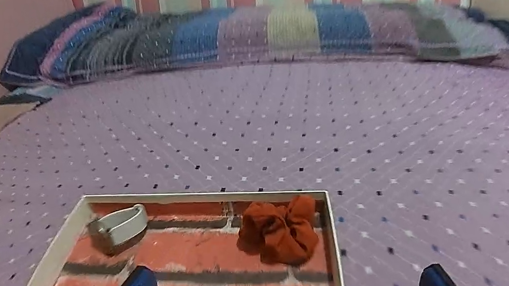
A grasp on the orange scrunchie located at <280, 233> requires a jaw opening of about 8cm.
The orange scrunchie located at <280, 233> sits 32cm from the camera.
